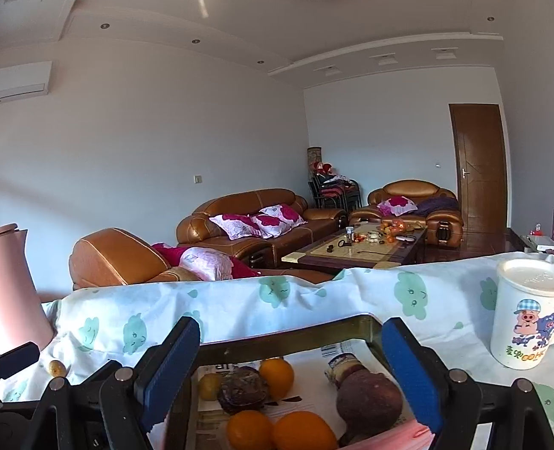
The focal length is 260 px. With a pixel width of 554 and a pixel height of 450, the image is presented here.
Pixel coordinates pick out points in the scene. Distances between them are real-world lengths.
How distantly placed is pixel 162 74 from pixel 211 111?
82.0 centimetres

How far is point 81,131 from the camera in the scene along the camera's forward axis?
1.797 metres

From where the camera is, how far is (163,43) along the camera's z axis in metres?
2.348

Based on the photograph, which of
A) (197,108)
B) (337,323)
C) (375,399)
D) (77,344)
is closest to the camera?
(375,399)

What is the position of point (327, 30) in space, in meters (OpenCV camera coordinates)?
(0.606, -2.534, 2.651)

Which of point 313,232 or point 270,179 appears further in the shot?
point 270,179

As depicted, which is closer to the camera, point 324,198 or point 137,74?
point 137,74

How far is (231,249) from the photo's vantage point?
209.3 cm

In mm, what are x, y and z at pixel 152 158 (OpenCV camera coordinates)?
(-1283, -706, 2433)

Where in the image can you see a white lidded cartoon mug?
(529, 313)

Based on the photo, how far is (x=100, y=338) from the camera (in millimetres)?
298

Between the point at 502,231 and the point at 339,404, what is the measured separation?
14.965 feet

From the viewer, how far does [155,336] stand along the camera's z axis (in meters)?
0.296

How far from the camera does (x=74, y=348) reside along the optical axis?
0.877 feet

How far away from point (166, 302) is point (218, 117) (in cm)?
323.8

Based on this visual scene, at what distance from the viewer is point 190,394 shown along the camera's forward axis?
20.2 cm

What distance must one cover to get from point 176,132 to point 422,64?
3.801m

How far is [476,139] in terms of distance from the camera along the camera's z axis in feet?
10.045
